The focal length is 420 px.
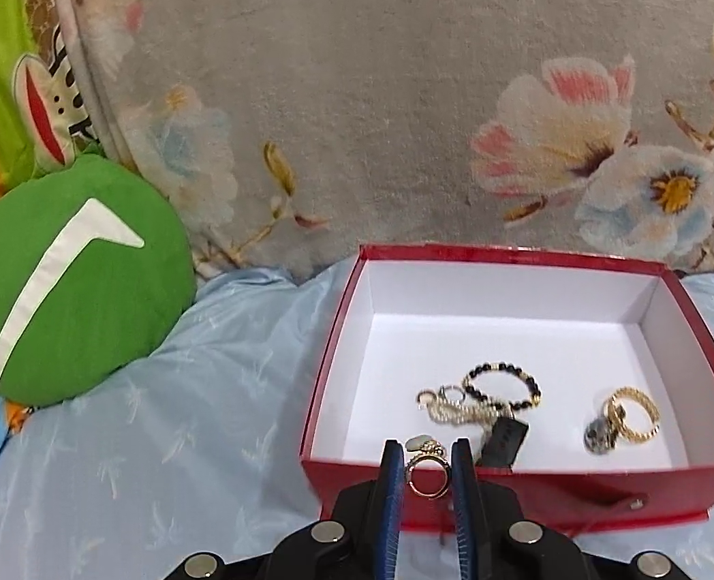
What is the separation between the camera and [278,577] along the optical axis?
6.2 centimetres

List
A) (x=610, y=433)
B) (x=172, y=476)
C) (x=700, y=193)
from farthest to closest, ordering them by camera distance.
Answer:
(x=700, y=193) > (x=172, y=476) > (x=610, y=433)

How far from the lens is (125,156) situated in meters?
0.50

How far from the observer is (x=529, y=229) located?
0.48 metres

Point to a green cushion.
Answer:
(65, 288)

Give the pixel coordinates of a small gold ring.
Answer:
(427, 481)

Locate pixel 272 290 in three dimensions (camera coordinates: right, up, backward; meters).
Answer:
(-0.107, 0.001, -0.522)

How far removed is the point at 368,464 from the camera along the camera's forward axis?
0.22 metres

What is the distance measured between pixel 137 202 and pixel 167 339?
184mm

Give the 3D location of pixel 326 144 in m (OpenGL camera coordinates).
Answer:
(-0.037, 0.160, -0.444)

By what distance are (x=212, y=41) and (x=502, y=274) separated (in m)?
0.40

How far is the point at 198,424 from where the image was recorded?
0.37 meters

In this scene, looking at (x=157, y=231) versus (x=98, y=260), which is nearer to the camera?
(x=98, y=260)

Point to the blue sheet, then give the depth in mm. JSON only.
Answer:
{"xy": [118, 501], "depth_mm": 300}

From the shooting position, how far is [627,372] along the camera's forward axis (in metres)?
0.35

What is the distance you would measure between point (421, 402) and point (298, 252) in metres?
0.28

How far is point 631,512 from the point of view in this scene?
22.2 centimetres

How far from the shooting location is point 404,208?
0.49m

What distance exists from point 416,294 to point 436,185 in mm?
129

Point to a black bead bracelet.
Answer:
[503, 385]

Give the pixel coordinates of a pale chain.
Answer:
(450, 408)

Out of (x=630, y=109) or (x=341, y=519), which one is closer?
(x=341, y=519)

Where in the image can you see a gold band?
(633, 415)
